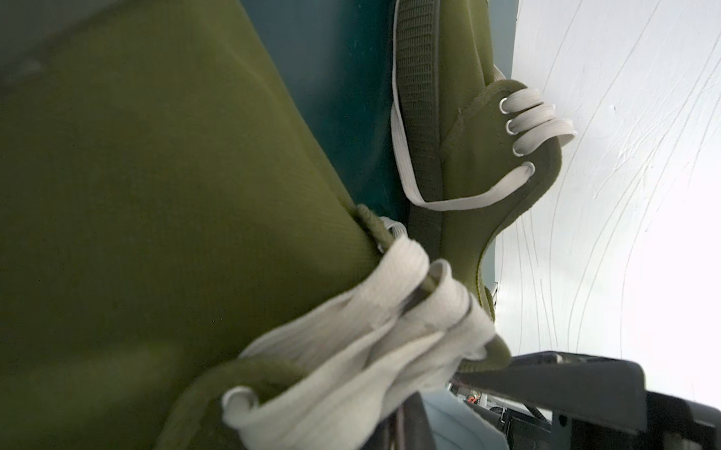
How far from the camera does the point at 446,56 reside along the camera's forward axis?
0.582ft

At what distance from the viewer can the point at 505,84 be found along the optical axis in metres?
0.18

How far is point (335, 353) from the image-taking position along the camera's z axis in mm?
82

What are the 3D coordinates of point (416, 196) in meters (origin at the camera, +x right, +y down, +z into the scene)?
(0.036, -0.017, 0.209)

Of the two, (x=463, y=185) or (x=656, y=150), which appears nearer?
(x=463, y=185)

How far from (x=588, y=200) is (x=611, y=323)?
0.22 metres

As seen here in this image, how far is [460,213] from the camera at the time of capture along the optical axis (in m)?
0.20

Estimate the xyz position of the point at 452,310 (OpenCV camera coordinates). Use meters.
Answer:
(0.024, 0.020, 0.085)

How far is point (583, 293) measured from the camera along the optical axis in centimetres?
59.2

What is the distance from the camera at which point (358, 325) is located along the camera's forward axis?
0.08 m

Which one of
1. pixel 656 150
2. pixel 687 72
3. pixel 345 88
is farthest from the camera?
pixel 656 150

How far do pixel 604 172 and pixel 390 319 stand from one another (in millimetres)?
594

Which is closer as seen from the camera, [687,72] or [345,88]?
[345,88]

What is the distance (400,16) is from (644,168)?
0.52 metres

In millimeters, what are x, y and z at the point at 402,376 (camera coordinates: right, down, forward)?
(10, 33, 81)

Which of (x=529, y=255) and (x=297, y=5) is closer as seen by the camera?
(x=297, y=5)

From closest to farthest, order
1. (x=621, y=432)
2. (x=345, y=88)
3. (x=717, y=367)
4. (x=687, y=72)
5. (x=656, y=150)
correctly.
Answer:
1. (x=621, y=432)
2. (x=345, y=88)
3. (x=687, y=72)
4. (x=656, y=150)
5. (x=717, y=367)

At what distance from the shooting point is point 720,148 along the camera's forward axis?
1.398 feet

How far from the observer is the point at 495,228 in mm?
199

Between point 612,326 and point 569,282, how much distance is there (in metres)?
0.10

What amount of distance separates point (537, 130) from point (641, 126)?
461 mm

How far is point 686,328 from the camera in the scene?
0.52 metres

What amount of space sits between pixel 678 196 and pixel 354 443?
633 mm
